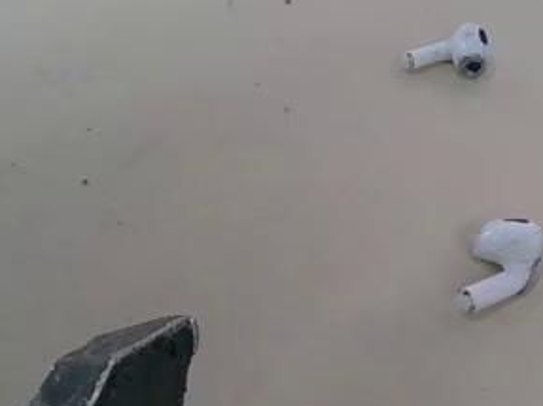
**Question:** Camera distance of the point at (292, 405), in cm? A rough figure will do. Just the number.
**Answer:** 14

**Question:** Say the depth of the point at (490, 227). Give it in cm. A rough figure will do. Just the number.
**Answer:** 17

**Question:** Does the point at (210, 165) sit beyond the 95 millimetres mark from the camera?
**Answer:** Yes

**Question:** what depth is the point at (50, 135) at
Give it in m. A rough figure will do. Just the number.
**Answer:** 0.20

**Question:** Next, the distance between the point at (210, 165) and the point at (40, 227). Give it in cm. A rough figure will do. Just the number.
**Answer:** 4

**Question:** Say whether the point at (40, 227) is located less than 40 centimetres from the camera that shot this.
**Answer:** Yes

